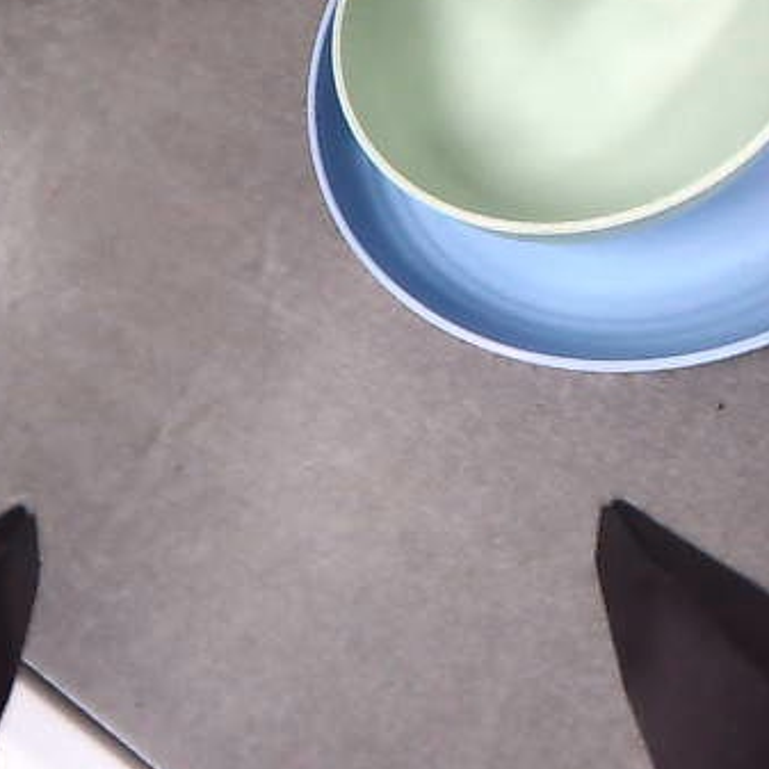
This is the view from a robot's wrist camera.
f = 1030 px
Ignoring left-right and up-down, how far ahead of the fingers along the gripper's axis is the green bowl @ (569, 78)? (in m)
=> Approximately 0.242 metres.
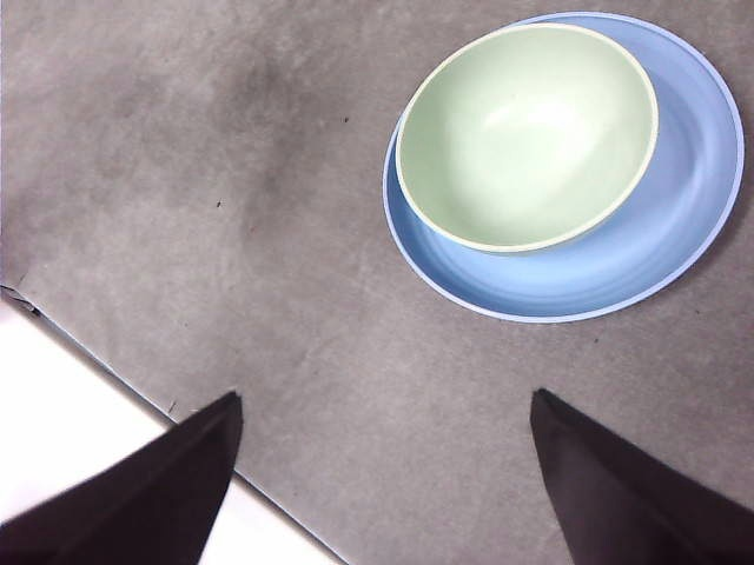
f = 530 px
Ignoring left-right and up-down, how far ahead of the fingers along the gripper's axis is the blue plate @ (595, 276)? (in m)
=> Approximately 0.181 metres.
